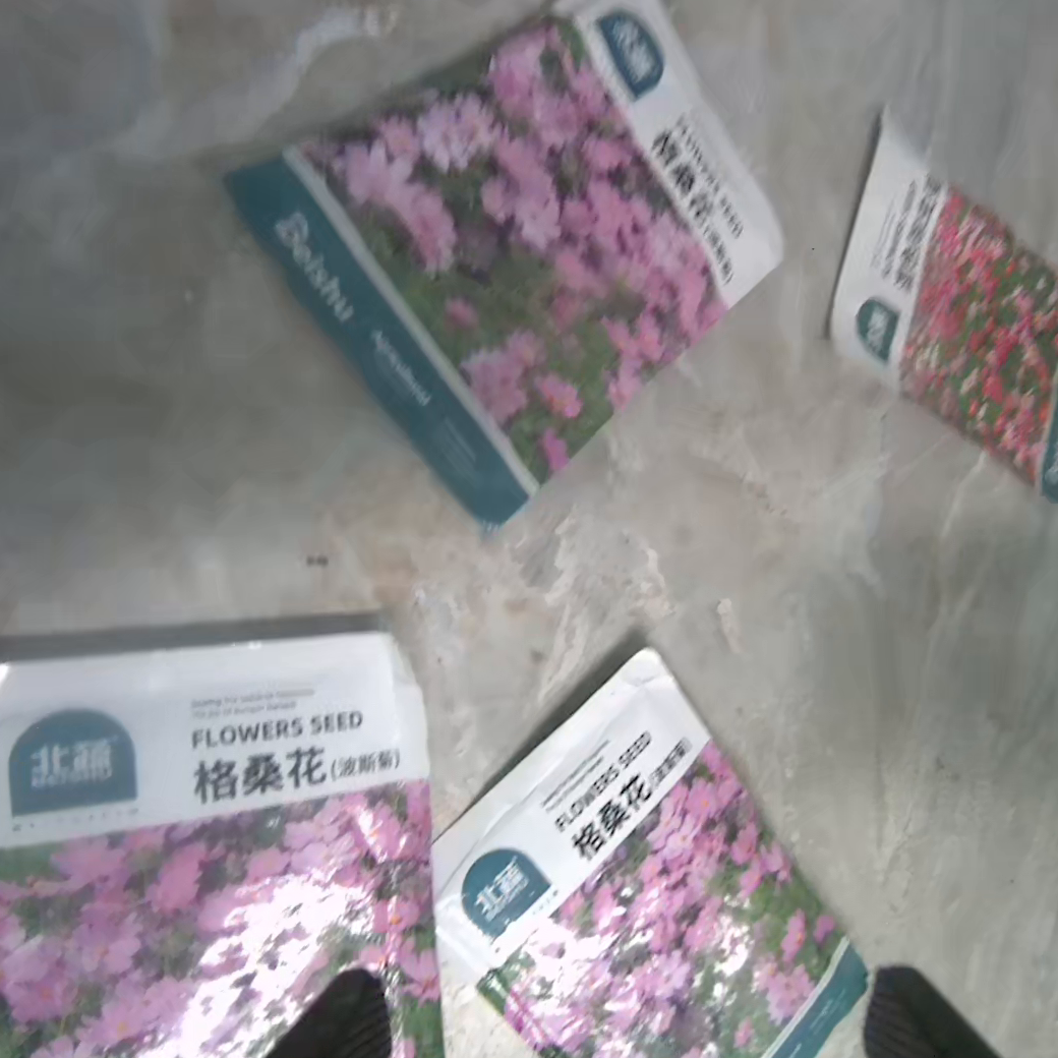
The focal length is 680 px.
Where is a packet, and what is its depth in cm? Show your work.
Pixel: (641, 930)
Edges: (532, 1048), (767, 837)
Apparent size = sqrt((767 - 532)^2 + (1048 - 837)^2) = 316 px
Physical size: about 11.0 cm
Depth = focal length * physical size / apparent size = 680 * 11.0 / 316 = 23.7 cm
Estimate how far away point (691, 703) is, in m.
0.260
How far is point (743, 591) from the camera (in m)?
0.272
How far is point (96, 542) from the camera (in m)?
0.181
